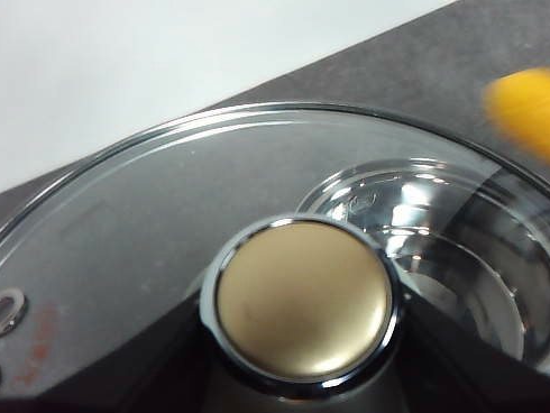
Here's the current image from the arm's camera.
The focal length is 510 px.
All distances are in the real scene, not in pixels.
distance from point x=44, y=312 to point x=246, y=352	137 millimeters
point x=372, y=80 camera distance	780 millimeters
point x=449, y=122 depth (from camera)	706 millimeters
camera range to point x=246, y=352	93 millimeters
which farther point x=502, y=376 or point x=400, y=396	point x=400, y=396
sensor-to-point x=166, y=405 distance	95 millimeters
